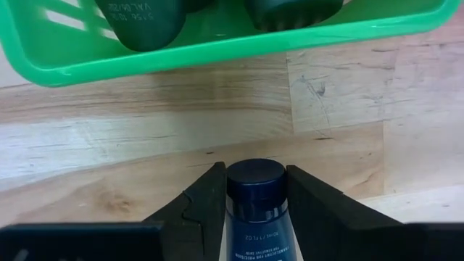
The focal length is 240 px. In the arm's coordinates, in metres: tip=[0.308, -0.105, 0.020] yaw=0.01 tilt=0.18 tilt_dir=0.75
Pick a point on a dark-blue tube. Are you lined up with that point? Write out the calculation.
Dark-blue tube: at (259, 230)
Spot straight below the gripper: (255, 173)
Offset right in the picture ~ 0.000 m
Offset up in the picture ~ -0.023 m
Picture right, in the arm's axes = (cos(yaw), sin(yaw)) = (cos(0.01), sin(0.01)) = (1.000, 0.010)
Picture up, in the arm's axes = (-sin(yaw), cos(yaw)) = (-0.010, 1.000)
Move = offset right * picture right + offset up * picture up = 0.000 * (1.000, 0.010) + (-0.023) * (-0.010, 1.000) = (0.000, -0.023) m
New position = tip + move = (0.308, -0.105) + (0.000, -0.023) = (0.308, -0.128) m
Distance to move = sqrt(0.000**2 + (-0.023)**2) = 0.023 m
Lined up (within 0.02 m)? 0.023 >= 0.02, so no
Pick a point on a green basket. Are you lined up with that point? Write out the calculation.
Green basket: at (65, 51)
Spot straight below the gripper: (255, 173)
Offset right in the picture ~ -0.060 m
Offset up in the picture ~ 0.051 m
Picture right, in the arm's axes = (cos(yaw), sin(yaw)) = (cos(0.01), sin(0.01)) = (1.000, 0.010)
Picture up, in the arm's axes = (-sin(yaw), cos(yaw)) = (-0.010, 1.000)
Move = offset right * picture right + offset up * picture up = -0.060 * (1.000, 0.010) + 0.051 * (-0.010, 1.000) = (-0.061, 0.050) m
New position = tip + move = (0.308, -0.105) + (-0.061, 0.050) = (0.247, -0.055) m
Distance to move = sqrt((-0.061)**2 + 0.050**2) = 0.079 m
Lined up (within 0.02 m)? 0.079 >= 0.02, so no
